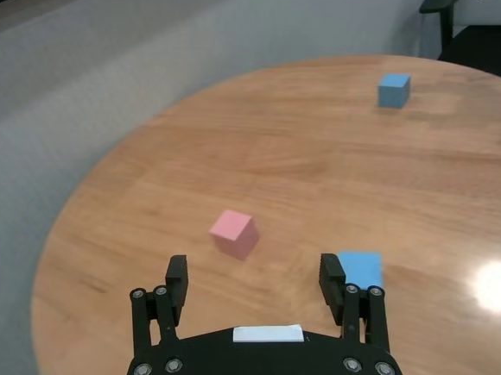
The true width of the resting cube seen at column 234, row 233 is 4.2 centimeters.
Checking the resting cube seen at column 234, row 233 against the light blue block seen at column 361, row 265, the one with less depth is the light blue block.
